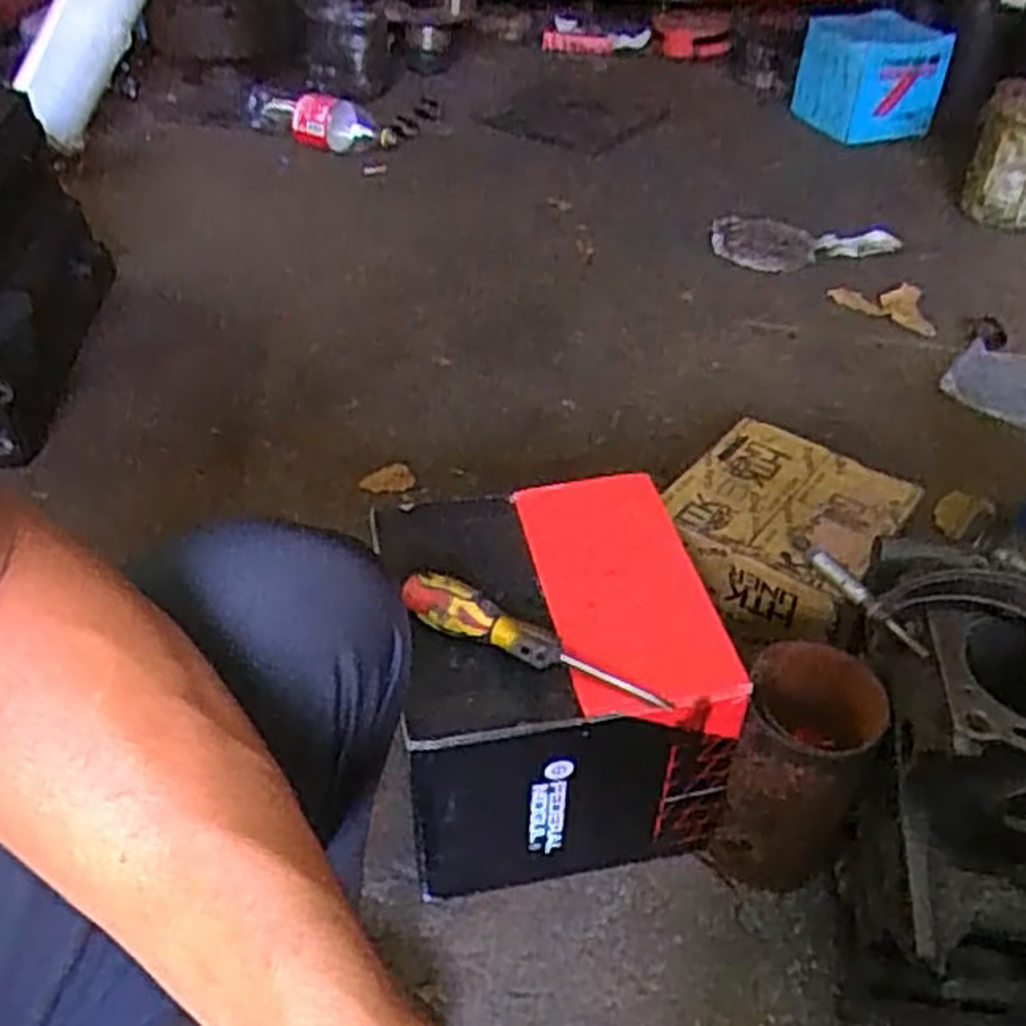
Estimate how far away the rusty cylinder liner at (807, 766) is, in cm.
71.0
